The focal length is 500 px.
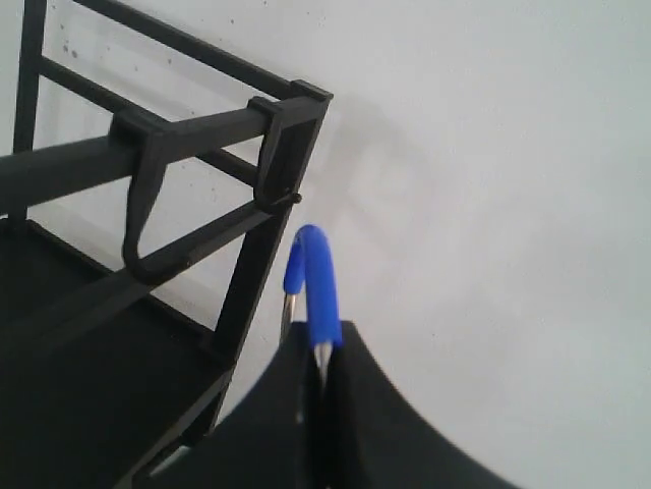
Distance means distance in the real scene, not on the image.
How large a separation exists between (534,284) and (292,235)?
173mm

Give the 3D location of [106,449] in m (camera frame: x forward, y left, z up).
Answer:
(0.286, 0.123, -0.128)

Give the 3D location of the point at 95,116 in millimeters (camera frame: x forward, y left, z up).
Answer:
(418, 189, 88)

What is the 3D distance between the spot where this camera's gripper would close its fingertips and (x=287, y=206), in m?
0.186

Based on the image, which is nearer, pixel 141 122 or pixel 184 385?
pixel 141 122

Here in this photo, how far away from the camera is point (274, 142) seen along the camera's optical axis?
0.237 meters

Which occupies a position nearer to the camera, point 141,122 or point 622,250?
point 141,122

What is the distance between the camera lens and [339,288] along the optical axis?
0.384 m

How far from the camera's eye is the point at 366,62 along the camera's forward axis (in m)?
0.323

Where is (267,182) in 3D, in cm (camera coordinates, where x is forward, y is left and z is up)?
(28.2, 3.2, 2.2)

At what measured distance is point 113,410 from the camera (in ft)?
1.016

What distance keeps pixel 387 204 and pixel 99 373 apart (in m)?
0.221

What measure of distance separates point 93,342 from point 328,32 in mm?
263

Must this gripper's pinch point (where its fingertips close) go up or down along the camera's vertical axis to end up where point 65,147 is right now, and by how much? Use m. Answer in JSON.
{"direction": "up", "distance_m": 0.052}

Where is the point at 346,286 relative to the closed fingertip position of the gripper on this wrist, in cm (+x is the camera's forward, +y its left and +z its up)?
(26.1, -1.8, -1.7)

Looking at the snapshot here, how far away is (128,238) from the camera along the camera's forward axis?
6.61 inches

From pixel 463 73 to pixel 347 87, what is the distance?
0.074m

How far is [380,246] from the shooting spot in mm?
359

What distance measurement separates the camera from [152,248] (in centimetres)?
43.7

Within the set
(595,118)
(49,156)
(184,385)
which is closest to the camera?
(49,156)

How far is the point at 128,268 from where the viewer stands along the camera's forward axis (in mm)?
178

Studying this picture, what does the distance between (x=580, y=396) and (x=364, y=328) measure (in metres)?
0.153

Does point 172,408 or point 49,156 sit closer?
point 49,156

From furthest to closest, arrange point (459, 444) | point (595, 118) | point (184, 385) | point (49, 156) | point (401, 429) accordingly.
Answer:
point (459, 444) > point (184, 385) > point (595, 118) > point (49, 156) > point (401, 429)

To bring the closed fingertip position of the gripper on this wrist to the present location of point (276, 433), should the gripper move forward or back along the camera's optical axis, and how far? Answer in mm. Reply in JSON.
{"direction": "back", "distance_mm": 49}

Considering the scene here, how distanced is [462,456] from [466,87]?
27.3 centimetres

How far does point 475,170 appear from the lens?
31.9 cm
